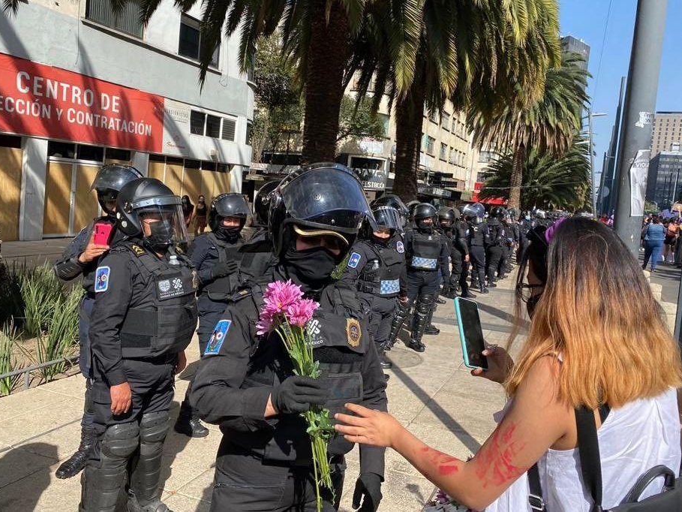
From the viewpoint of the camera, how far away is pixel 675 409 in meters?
1.63

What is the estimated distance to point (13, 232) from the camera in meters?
14.2

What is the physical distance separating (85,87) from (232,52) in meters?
6.68

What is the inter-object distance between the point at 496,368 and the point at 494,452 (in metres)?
0.58

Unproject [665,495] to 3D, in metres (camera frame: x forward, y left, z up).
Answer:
(1.51, -0.86, -0.63)

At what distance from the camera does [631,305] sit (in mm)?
1553

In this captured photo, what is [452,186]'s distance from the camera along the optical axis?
48.8 metres

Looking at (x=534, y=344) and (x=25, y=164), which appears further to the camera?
(x=25, y=164)

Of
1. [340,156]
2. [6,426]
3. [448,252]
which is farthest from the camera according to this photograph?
[340,156]

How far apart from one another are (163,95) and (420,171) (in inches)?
1074

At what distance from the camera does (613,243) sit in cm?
161

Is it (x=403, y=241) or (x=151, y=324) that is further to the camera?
(x=403, y=241)

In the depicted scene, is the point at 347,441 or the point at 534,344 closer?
the point at 534,344

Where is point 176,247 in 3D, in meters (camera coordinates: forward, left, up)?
(3.64, 1.06, 0.06)

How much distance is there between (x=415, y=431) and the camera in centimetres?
482

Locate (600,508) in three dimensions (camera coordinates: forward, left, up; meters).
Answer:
(1.49, -0.67, -0.65)

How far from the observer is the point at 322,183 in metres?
2.14

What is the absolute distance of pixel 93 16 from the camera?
1532cm

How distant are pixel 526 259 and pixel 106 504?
251 cm

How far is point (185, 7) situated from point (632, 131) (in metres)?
7.25

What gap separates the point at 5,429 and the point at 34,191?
12.1 m

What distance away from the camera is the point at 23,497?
3366mm

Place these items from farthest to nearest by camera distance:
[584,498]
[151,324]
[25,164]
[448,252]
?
[25,164] > [448,252] > [151,324] > [584,498]
